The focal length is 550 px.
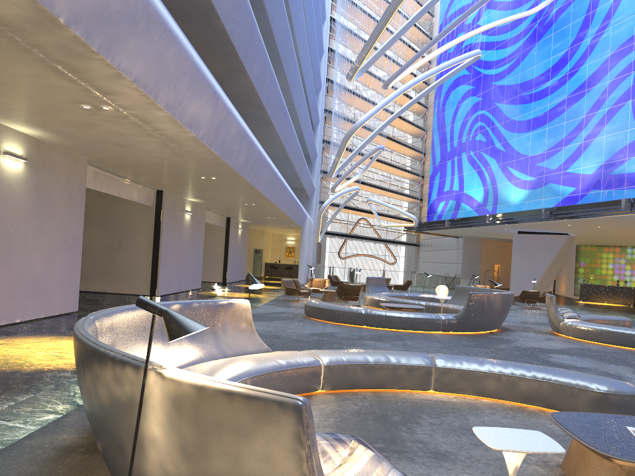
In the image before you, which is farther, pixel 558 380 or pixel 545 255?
pixel 545 255

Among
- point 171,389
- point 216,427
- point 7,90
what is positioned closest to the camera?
point 216,427

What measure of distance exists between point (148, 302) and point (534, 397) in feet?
16.4

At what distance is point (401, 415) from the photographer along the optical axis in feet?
17.9

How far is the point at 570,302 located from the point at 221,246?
19.7 meters

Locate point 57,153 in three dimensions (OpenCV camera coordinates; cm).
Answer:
(-522, -208, 1105)

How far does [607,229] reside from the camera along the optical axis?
1144 inches

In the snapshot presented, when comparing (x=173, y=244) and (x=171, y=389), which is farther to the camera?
(x=173, y=244)

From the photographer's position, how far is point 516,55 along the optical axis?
1287 inches

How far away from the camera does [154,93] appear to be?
714 cm

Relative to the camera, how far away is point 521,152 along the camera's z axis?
31638 millimetres

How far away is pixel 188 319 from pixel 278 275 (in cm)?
3874

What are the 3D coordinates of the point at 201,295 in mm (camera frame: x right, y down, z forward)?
(-4110, 1364, 19429)

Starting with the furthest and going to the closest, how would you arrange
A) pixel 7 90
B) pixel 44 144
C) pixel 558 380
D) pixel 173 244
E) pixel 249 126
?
pixel 249 126 > pixel 173 244 > pixel 44 144 > pixel 7 90 > pixel 558 380

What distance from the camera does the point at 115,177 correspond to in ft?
47.9

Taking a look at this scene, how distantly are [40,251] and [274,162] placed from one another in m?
20.6

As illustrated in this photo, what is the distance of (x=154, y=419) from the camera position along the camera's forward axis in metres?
2.38

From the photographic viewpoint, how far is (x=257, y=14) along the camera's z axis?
1753cm

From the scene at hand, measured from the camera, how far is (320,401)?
582 centimetres

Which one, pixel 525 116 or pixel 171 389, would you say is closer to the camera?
pixel 171 389

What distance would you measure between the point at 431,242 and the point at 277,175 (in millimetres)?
41041

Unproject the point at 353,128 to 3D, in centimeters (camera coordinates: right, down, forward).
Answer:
(164, -590, 2529)

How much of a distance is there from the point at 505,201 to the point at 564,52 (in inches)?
341
